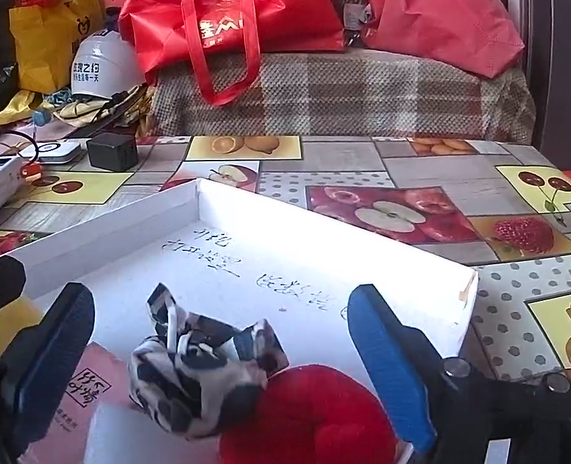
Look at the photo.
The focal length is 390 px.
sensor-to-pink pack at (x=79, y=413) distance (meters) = 0.14
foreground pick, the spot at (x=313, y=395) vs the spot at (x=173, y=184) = spot at (x=313, y=395)
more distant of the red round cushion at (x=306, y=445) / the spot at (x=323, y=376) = spot at (x=323, y=376)
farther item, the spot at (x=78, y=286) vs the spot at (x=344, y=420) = spot at (x=344, y=420)
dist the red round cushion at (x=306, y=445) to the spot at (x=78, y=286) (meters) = 0.09
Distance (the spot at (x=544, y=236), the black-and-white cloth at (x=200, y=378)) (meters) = 0.35
